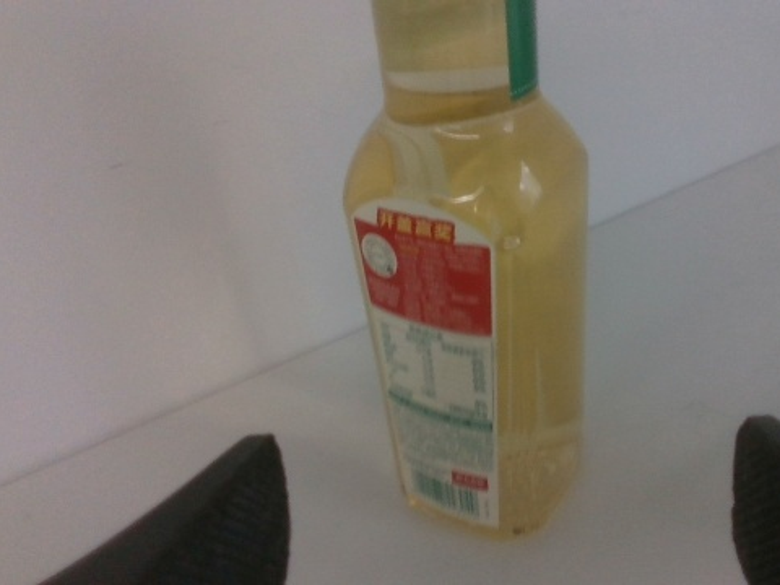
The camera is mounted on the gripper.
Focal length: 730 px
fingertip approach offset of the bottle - 7.9 centimetres.
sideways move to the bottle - Left 1.0 centimetres.
